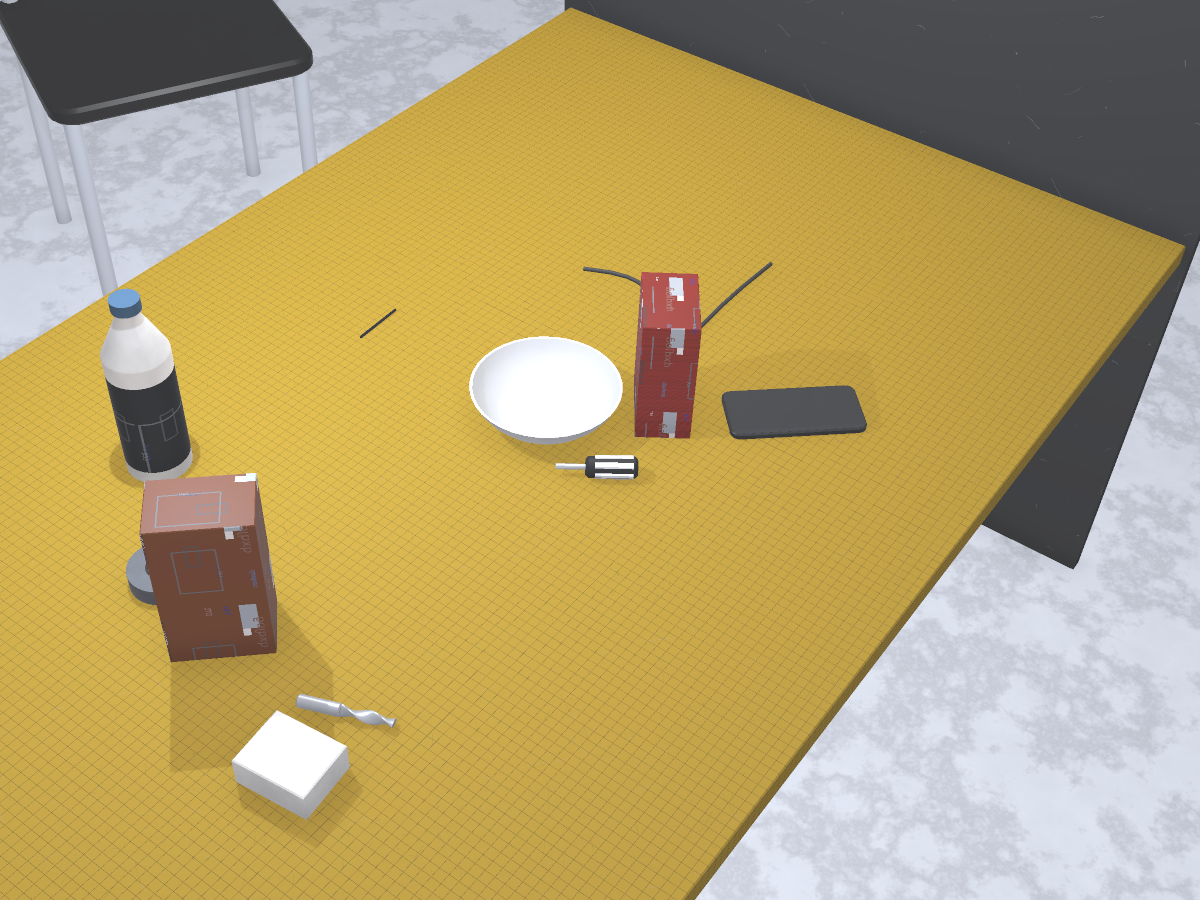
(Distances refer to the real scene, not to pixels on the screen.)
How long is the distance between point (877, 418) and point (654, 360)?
0.930ft

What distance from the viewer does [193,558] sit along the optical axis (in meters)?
1.336

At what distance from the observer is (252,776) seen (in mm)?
1311

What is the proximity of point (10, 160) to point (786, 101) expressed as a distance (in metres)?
1.717

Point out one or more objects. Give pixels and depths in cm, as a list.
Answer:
- box (210,566): 134.6 cm
- phone (793,412): 170.1 cm

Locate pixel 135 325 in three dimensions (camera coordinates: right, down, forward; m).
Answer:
(-0.449, -0.120, 1.480)

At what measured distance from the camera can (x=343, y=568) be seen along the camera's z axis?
152.0cm

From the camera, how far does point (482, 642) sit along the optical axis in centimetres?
145.9

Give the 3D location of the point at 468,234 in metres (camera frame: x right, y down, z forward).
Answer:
(-0.166, -0.272, 1.933)

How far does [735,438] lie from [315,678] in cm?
53.4

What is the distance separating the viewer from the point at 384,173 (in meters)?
2.024

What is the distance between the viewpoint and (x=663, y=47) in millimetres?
2293

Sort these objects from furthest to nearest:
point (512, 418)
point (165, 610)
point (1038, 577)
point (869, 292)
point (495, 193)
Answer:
point (1038, 577)
point (495, 193)
point (869, 292)
point (512, 418)
point (165, 610)

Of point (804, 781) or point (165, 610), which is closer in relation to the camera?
point (165, 610)

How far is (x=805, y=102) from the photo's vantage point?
2195 mm

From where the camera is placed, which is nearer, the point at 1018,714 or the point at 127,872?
the point at 127,872

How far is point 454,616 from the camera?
4.859ft

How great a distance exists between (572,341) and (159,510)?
55.4cm
